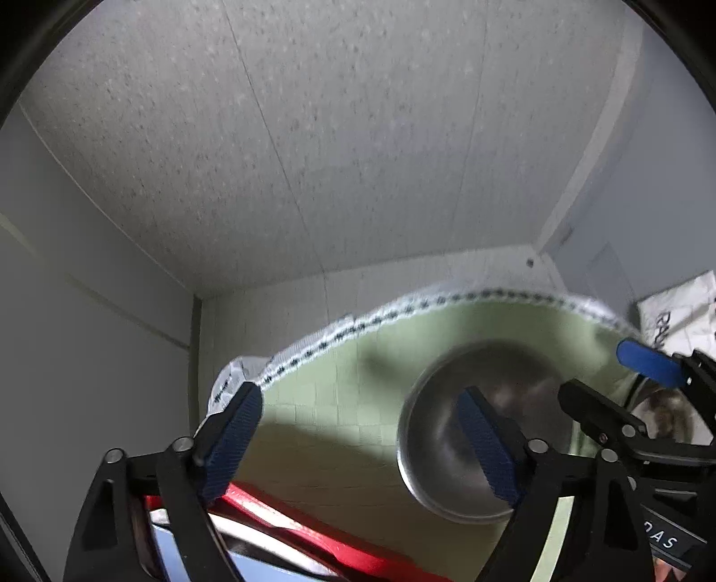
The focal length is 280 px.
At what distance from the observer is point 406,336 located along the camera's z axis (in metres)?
0.206

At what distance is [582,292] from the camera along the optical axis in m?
0.915

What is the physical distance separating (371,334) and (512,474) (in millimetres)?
154

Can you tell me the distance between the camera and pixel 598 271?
2.593 ft

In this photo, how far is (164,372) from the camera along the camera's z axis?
44.22 inches

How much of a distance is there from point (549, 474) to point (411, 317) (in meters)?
0.161

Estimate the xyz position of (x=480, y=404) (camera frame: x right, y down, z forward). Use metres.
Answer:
(0.047, 0.039, 0.098)

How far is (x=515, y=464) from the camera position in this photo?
6.4cm

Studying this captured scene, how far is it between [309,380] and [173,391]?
1.379 m

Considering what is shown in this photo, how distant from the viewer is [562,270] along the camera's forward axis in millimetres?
1022

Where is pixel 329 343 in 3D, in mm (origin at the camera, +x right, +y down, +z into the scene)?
(-24, 28, 211)

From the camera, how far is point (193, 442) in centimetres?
7.0

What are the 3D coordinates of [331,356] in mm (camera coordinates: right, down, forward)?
(-22, 38, 208)

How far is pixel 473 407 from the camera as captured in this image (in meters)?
0.100

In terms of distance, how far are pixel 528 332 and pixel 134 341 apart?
4.626 ft

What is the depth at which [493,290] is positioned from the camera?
208mm
